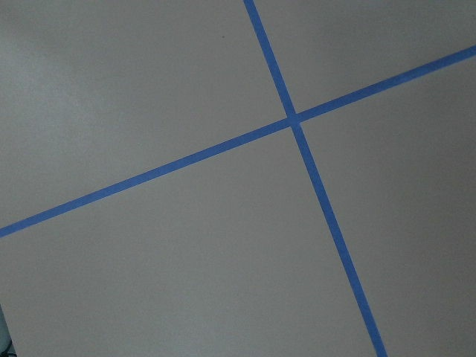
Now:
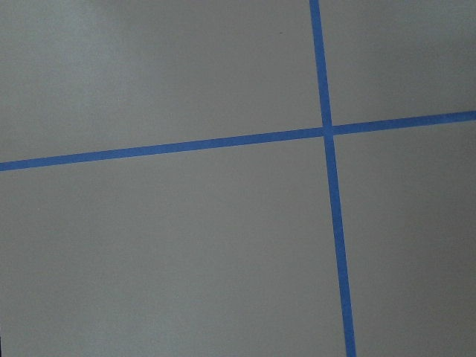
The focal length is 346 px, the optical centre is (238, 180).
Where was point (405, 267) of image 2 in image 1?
[402, 232]
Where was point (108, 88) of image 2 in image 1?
[72, 135]
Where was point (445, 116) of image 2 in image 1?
[402, 75]
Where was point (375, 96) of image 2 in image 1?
[330, 74]
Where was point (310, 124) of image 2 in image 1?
[275, 118]
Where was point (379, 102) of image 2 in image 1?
[336, 78]
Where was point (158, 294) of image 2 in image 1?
[173, 320]
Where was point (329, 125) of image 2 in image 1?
[292, 114]
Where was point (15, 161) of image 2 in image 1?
[2, 227]
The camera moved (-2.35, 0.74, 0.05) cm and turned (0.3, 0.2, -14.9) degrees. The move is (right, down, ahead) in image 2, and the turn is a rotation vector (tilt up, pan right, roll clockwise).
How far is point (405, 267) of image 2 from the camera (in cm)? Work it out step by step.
In image 1: (402, 232)
Lens distortion: small
Without the rotation = (402, 232) rotated by (-0.3, -0.2, 14.9) degrees = (382, 274)
Disparity in x = 382 - 405 = -23 px
Pixels from centre = 382 - 238 = 144 px
Depth = (focal length * move right - pixels from centre * move ahead) / disparity = (346 * (-2.35) - 144 * 0.05) / (-23) = (-813.1 - 7.2) / (-23) = -820.3 / (-23) = 35.7 cm
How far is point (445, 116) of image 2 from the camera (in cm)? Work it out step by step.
In image 1: (402, 75)
Lens distortion: small
Without the rotation = (402, 75) rotated by (-0.3, -0.2, 14.9) degrees = (422, 123)
Disparity in x = 422 - 445 = -23 px
Pixels from centre = 422 - 238 = 184 px
Depth = (focal length * move right - pixels from centre * move ahead) / disparity = (346 * (-2.35) - 184 * 0.05) / (-23) = (-813.1 - 9.2) / (-23) = -822.3 / (-23) = 35.8 cm
